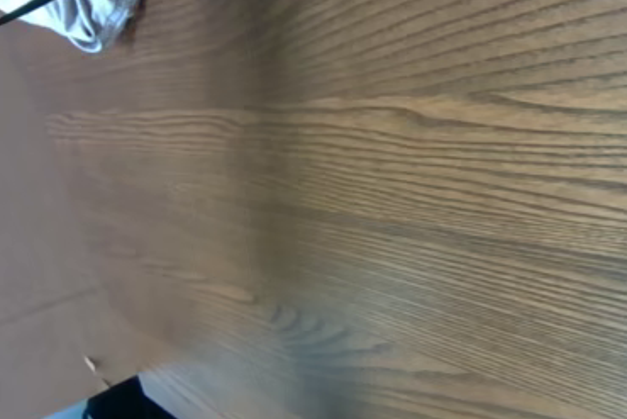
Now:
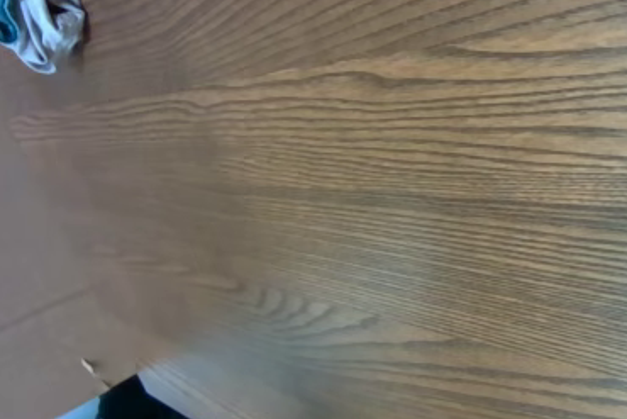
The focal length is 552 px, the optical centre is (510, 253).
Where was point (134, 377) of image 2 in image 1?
[134, 378]
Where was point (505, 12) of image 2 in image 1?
[551, 69]
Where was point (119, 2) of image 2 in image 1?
[170, 19]
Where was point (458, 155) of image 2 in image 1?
[490, 196]
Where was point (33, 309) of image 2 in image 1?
[43, 303]
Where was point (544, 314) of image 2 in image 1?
[561, 358]
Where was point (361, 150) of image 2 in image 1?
[394, 182]
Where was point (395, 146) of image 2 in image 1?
[429, 182]
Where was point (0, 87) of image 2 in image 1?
[40, 86]
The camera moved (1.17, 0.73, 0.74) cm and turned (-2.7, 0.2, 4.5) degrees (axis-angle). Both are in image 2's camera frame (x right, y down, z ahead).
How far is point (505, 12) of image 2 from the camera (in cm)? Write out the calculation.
Match in image 1: (551, 69)
Lens distortion: small
With the camera's turn undone = (551, 69) rotated by (2.7, -0.2, -4.5) degrees = (534, 37)
Parallax in x = 534 - 505 = 29 px
Pixels from centre = 534 - 510 = 24 px
Depth = (focal length × move right - pixels from centre × move ahead) / parallax = (552 × 1.17 - 24 × 0.74) / 29 = (645.84 - 17.76) / 29 = 628.08 / 29 = 21.7 cm
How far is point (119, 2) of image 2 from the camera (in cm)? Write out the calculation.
Match in image 1: (170, 19)
Lens distortion: small
With the camera's turn undone = (170, 19) rotated by (2.7, -0.2, -4.5) degrees = (142, 16)
Parallax in x = 142 - 119 = 23 px
Pixels from centre = 142 - 510 = -368 px
Depth = (focal length × move right - pixels from centre × move ahead) / parallax = (552 × 1.17 - (-368) × 0.74) / 23 = (645.84 - (-272.32)) / 23 = 918.16 / 23 = 39.9 cm
